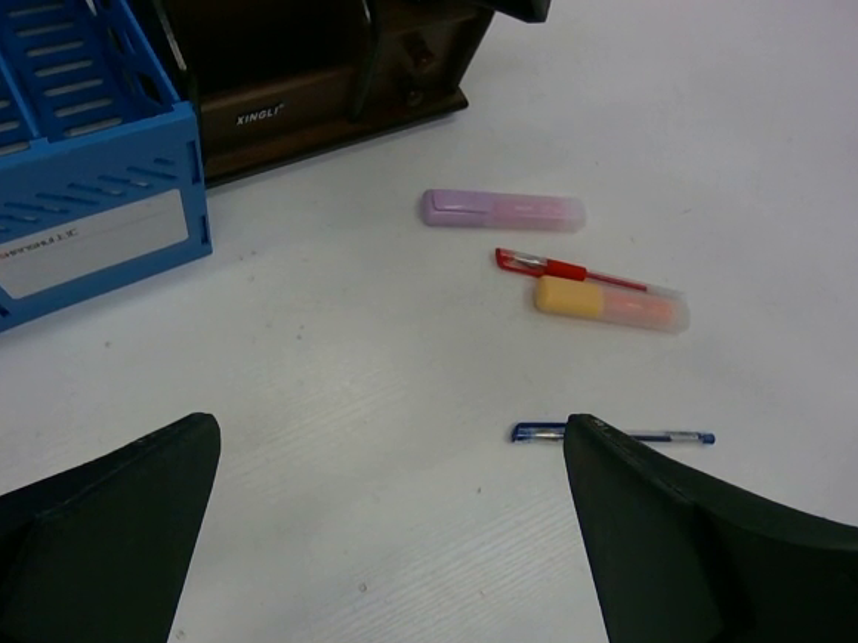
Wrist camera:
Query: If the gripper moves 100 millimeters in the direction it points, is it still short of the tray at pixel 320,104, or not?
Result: Yes.
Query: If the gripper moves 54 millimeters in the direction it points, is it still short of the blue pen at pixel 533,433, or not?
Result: Yes.
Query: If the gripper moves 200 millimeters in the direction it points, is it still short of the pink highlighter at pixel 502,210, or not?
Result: Yes.
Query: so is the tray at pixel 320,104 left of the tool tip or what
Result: Yes.
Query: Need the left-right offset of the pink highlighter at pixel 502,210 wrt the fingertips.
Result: About 6.5 centimeters right.
